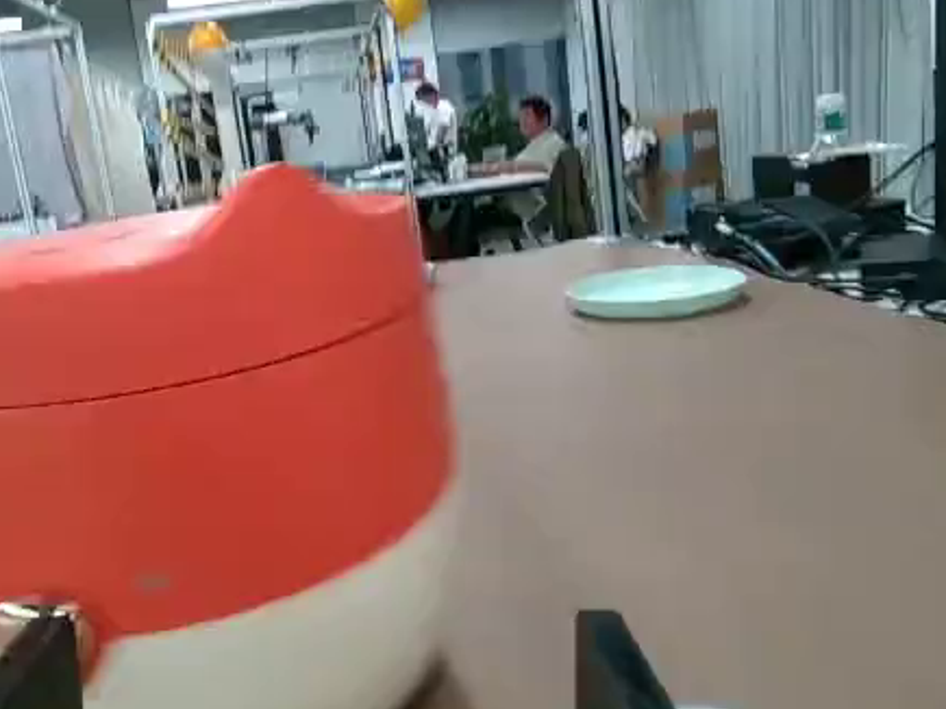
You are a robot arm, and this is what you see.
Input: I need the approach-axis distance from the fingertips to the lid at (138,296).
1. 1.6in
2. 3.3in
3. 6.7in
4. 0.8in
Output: 1
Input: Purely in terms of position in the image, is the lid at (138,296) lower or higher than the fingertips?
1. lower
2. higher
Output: 2
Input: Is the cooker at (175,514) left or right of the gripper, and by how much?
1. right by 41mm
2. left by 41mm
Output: 2
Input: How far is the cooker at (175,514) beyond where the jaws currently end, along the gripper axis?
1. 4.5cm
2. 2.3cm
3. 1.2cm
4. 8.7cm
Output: 1
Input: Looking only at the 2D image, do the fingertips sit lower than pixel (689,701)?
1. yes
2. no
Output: 2
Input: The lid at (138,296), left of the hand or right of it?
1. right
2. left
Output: 2
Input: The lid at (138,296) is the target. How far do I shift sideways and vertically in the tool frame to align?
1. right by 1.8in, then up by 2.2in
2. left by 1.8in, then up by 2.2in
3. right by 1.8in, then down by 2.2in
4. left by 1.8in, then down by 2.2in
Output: 2
